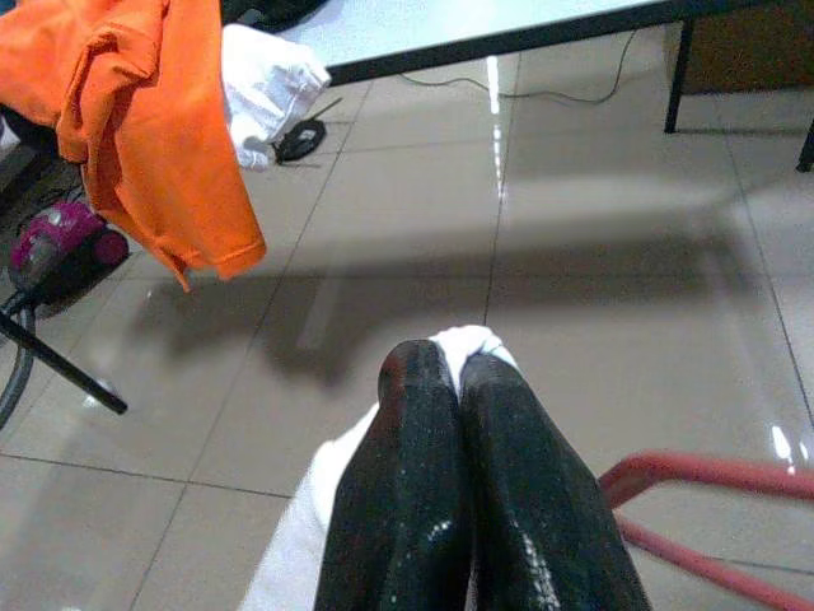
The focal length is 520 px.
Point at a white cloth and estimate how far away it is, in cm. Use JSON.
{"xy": [275, 77], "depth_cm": 44.3}
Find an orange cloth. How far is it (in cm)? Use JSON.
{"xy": [120, 73], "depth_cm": 42.4}
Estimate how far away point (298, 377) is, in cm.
106.0
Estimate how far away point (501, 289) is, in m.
1.076
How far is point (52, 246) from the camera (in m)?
1.286
